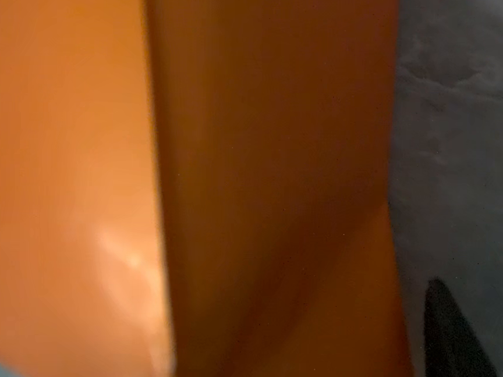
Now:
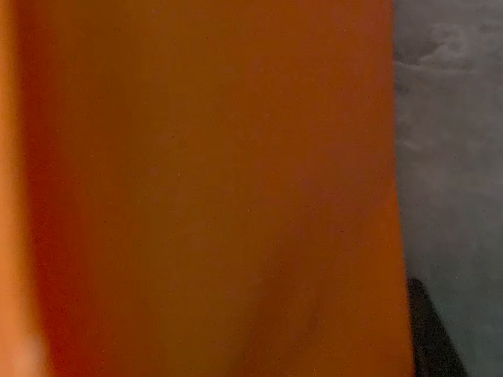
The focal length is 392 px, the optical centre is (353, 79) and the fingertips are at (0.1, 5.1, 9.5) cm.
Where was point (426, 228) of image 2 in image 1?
[445, 237]
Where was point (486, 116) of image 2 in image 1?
out of view
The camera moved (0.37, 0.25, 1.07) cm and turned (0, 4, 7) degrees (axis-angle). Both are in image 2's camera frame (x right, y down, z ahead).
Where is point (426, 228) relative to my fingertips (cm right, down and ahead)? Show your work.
In image 1: (445, 237)
Lens distortion: small
Corrected for the turn = (445, 237) rotated by (0, -4, -7) degrees = (435, 224)
Shift in x = 435 − 426 = 9 px, too small to triangulate
Depth by eye ≈ 9.5 cm
Right of the camera ≈ 1.8 cm
Down from the camera ≈ 3.4 cm
Offset = (right, down, depth) − fingertips = (1.8, 3.4, 9.5) − (0.1, 5.1, 9.5) = (1.7, -1.7, 0.0) cm
Between the fingers? maybe
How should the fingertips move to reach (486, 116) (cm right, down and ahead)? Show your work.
In image 1: out of view, so can't triangulate
Depth by eye ≈ 8.9 cm
Right of the camera = (x − centre x) × depth / focal length = (486 − 353) × 8.9 / 392 = 3.0 cm
Down from the camera = (y − centre y) × depth / focal length = (116 − 79) × 8.9 / 392 = 0.8 cm
Offset = (right, down, depth) − fingertips = (3.0, 0.8, 8.9) − (0.1, 5.1, 9.5) = (2.9, -4.3, -0.6) cm
Between the fingers? no
